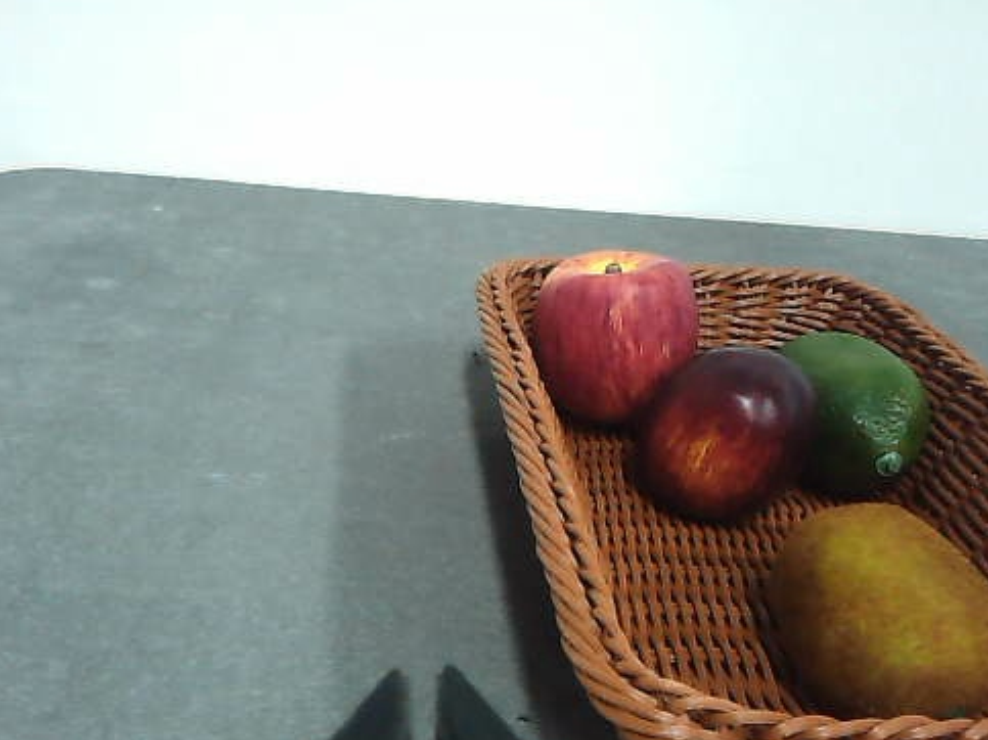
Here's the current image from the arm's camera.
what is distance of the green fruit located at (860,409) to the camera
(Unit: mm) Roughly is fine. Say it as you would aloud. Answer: three hundred forty-six millimetres
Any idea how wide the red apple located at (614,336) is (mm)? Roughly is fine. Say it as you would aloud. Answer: sixty-five millimetres
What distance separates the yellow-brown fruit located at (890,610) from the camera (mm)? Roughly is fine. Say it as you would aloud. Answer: two hundred fifty-two millimetres
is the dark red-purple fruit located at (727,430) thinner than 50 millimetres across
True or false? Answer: false
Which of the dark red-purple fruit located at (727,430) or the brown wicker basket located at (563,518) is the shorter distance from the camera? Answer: the brown wicker basket
